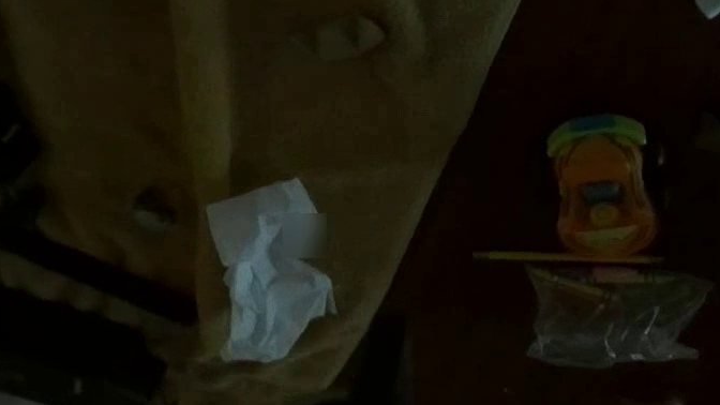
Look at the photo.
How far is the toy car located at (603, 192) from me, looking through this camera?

0.563 m

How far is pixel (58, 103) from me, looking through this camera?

0.657 m

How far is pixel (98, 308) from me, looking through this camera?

0.795 m

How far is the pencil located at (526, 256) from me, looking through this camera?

0.683 m

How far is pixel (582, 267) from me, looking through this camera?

0.675 m

